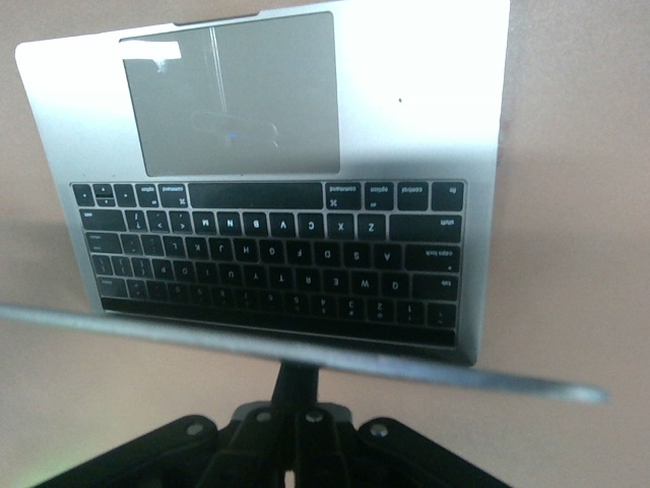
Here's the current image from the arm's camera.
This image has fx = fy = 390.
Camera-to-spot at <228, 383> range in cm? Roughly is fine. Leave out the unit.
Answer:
32
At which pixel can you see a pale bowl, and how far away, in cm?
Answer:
Not visible
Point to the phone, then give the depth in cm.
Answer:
No phone in this image
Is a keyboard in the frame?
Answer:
Yes
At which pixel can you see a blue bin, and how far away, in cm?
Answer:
Not found
